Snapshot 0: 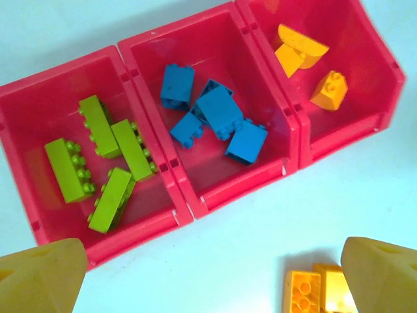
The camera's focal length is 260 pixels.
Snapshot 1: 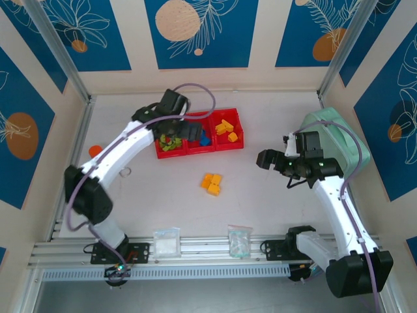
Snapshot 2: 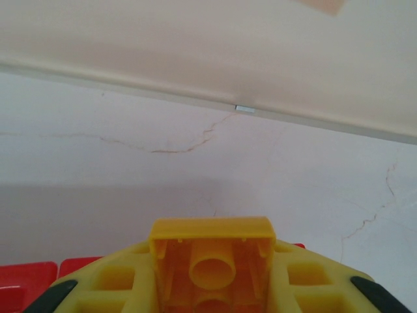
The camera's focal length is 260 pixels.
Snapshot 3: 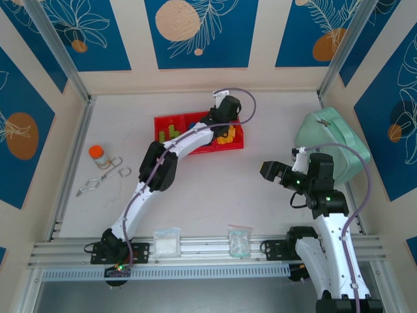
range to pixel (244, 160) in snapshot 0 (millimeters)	285
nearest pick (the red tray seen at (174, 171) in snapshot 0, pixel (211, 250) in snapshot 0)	red tray seen at (174, 171) in snapshot 0
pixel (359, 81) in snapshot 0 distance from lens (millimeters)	288
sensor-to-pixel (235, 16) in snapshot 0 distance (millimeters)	243
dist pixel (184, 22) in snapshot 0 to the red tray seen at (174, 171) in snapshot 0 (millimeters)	140
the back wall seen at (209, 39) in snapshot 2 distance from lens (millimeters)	249
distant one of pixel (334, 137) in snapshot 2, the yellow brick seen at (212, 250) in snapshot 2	pixel (334, 137) in snapshot 2
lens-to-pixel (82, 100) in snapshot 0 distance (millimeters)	265
